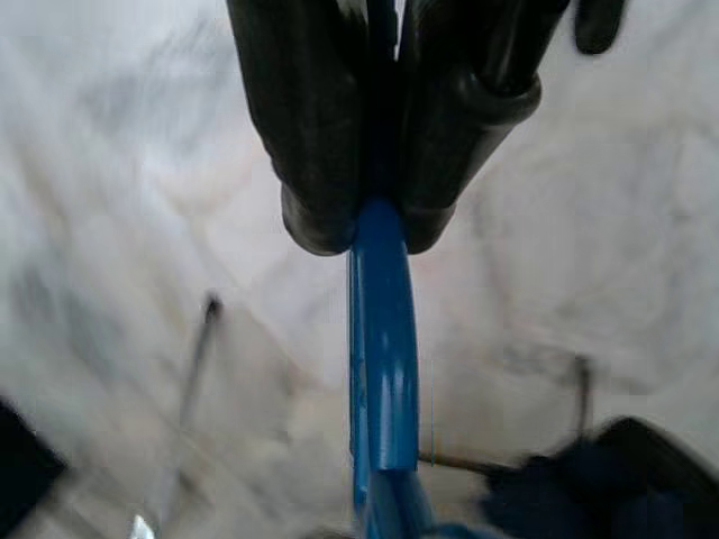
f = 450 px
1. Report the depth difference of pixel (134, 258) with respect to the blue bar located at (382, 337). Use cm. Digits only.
69.8
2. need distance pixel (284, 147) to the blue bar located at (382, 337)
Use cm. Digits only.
3.2
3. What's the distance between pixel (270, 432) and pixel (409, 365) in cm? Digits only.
90.9
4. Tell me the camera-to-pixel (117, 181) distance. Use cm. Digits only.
71.9
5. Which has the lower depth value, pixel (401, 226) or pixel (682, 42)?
pixel (401, 226)
